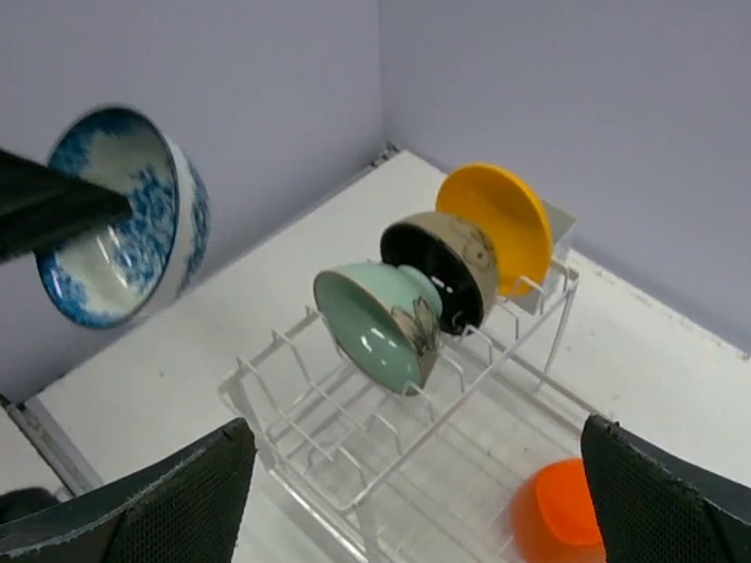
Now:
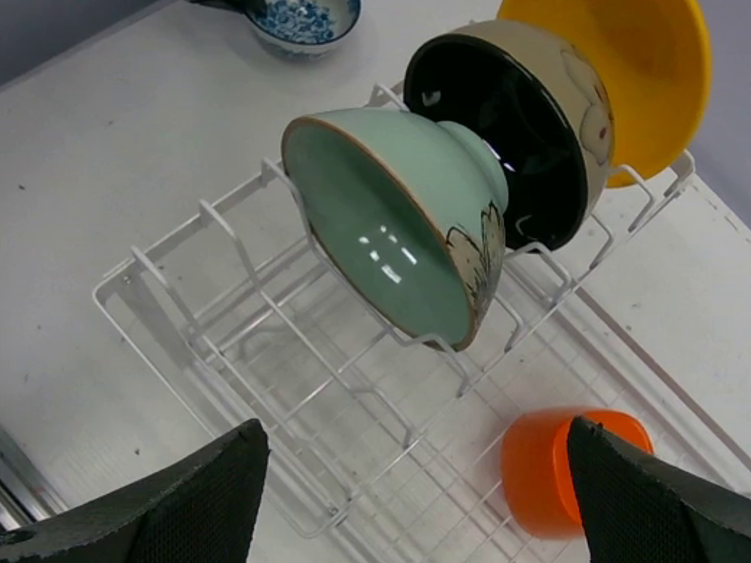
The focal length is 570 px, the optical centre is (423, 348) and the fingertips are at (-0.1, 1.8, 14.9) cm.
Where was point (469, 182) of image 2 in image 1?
[406, 288]
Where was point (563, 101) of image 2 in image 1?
[449, 241]
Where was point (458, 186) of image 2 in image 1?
[399, 290]
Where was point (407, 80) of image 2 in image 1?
[380, 250]
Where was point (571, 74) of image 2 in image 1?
[455, 229]
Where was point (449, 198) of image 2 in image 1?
[394, 295]
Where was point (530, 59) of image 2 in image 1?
[428, 224]
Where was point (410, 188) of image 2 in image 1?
[370, 291]
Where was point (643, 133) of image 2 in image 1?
[529, 257]
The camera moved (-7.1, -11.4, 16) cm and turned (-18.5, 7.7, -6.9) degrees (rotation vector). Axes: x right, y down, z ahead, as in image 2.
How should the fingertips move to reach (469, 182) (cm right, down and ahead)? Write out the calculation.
Match in image 1: (406, 288)
Lens distortion: small
With the camera's turn undone = (406, 288) rotated by (18.5, -7.7, 6.9) degrees = (343, 79)
Disparity in x = 343 - 469 = -126 px
Pixels from centre = 343 - 423 = -80 px
Depth = (focal length * move right - pixels from centre * move ahead) / disparity = (570 * (-7.1) - (-80) * 16) / (-126) = (-4047 - (-1280)) / (-126) = -2767 / (-126) = 22.0 cm
Right of the camera = (x - centre x) * depth / focal length = (469 - 423) * 22.0 / 570 = 1.8 cm
Down from the camera = (y - centre y) * depth / focal length = (182 - 348) * 22.0 / 570 = -6.4 cm
From the fingertips = (right, down, depth) - fingertips = (1.8, -6.4, 22.0) - (-0.1, 1.8, 14.9) = (1.9, -8.2, 7.1) cm
Between the fingers? no
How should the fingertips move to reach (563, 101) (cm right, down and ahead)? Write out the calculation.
Match in image 1: (449, 241)
Lens distortion: small
With the camera's turn undone = (449, 241) rotated by (18.5, -7.7, 6.9) degrees = (397, 30)
Disparity in x = 397 - 563 = -166 px
Pixels from centre = 397 - 423 = -26 px
Depth = (focal length * move right - pixels from centre * move ahead) / disparity = (570 * (-7.1) - (-26) * 16) / (-166) = (-4047 - (-416)) / (-166) = -3631 / (-166) = 21.9 cm
Right of the camera: about 5.5 cm
Down from the camera: about -9.6 cm
From the fingertips = (right, down, depth) - fingertips = (5.5, -9.6, 21.9) - (-0.1, 1.8, 14.9) = (5.6, -11.4, 7.0) cm
Between the fingers? no
